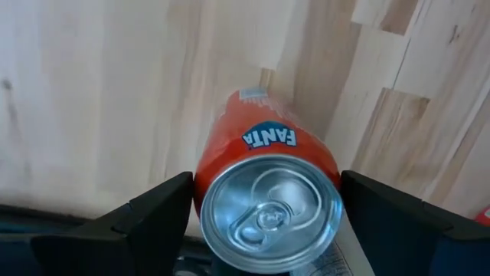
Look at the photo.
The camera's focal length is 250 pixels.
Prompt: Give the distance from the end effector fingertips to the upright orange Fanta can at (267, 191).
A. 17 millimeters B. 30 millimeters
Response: A. 17 millimeters

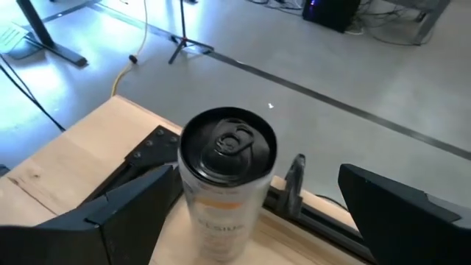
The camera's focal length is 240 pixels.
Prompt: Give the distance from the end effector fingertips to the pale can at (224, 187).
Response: 19 millimeters

